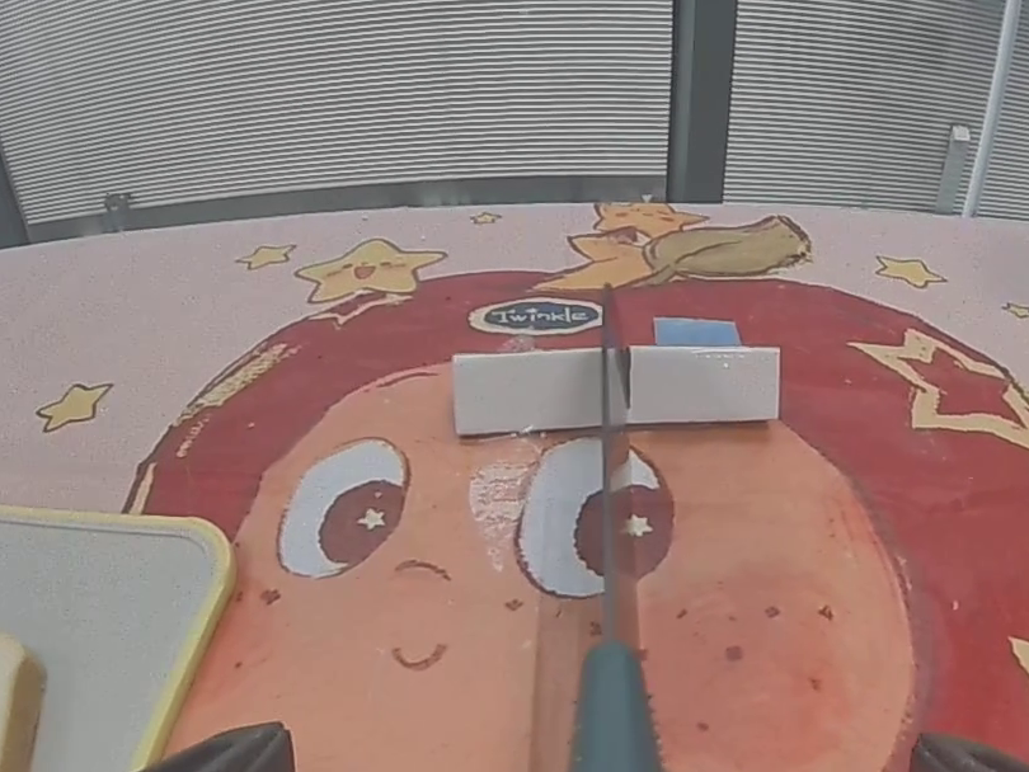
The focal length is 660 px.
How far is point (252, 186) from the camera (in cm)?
114.2
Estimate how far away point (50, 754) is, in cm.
12.4
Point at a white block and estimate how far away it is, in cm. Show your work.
Location: (679, 386)
Opposite edges: (630, 386), (779, 386)
Size in pixels = 779 - 630 = 149 px
Real size ≈ 5.3 cm
Distance = focal length × real size / size in pixels = 660 × 5.3 / 149 = 23.5 cm
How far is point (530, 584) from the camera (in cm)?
18.0
